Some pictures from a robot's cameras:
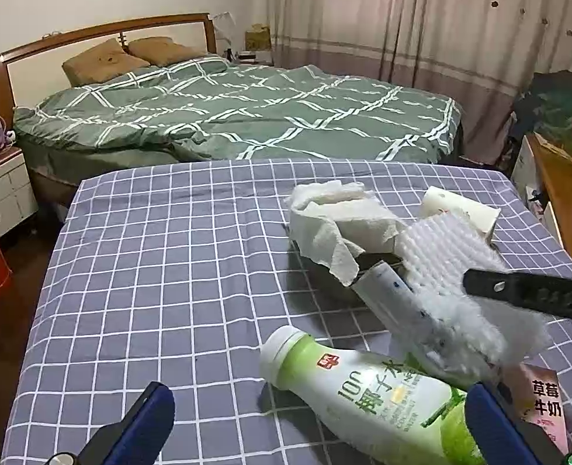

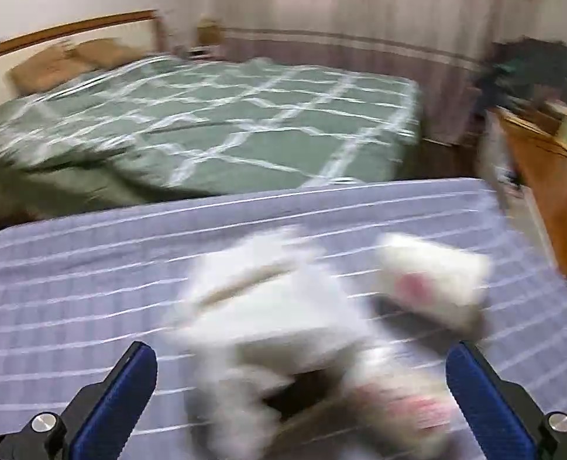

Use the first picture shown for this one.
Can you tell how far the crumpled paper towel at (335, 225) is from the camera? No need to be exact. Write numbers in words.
Twenty-eight centimetres

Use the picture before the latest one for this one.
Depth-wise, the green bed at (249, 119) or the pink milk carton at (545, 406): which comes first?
The pink milk carton

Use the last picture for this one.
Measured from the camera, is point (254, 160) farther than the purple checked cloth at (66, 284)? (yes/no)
Yes

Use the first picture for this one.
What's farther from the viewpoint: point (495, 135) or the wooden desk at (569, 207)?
Point (495, 135)

